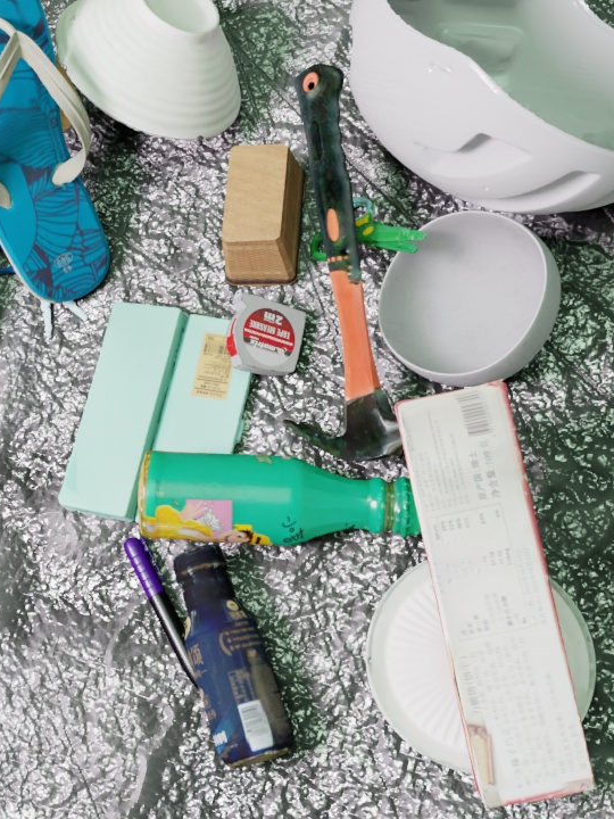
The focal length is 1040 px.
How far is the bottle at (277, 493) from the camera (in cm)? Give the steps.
Edges: (137, 495), (415, 505)
Real size across the line of sight ≈ 21.0 cm
Apparent size = √((415 − 137)² + (505 − 495)²) = 278 px
Depth = focal length × real size ÷ apparent size = 1040 × 21.0 ÷ 278 = 78.6 cm
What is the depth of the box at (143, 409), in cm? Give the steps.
Edges: (178, 308), (117, 520)
Real size across the line of sight ≈ 18.3 cm
Apparent size = √((178 − 117)² + (520 − 308)²) = 221 px
Depth = focal length × real size ÷ apparent size = 1040 × 18.3 ÷ 221 = 86.1 cm
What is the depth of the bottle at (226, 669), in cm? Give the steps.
Edges: (194, 549), (260, 761)
Real size across the line of sight ≈ 16.5 cm
Apparent size = √((260 − 194)² + (761 − 549)²) = 222 px
Depth = focal length × real size ÷ apparent size = 1040 × 16.5 ÷ 222 = 77.3 cm
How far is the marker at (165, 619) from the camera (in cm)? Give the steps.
Edges: (126, 538), (196, 683)
Real size across the line of sight ≈ 12.6 cm
Apparent size = √((196 − 126)² + (683 − 538)²) = 161 px
Depth = focal length × real size ÷ apparent size = 1040 × 12.6 ÷ 161 = 81.4 cm
